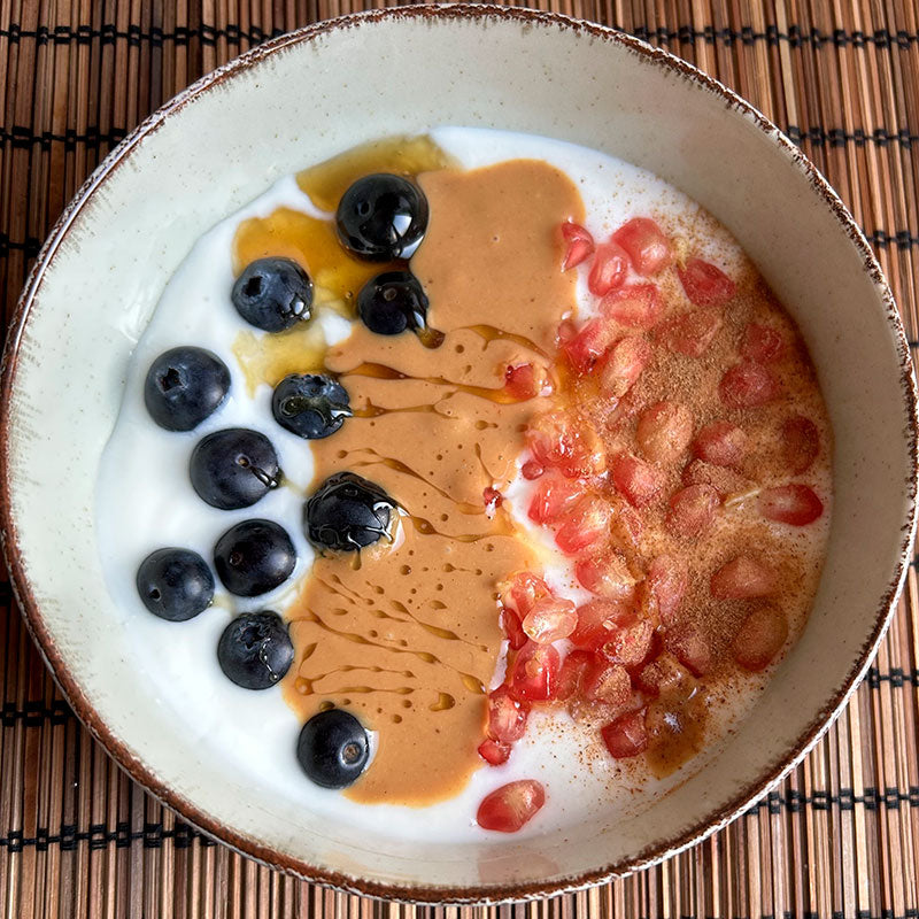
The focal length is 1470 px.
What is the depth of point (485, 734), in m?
0.242
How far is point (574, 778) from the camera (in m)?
0.243
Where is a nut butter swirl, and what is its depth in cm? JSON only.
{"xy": [440, 477], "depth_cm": 24.9}
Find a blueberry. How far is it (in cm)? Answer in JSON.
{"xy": [381, 217], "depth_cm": 24.3}
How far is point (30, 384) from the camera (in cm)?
23.4
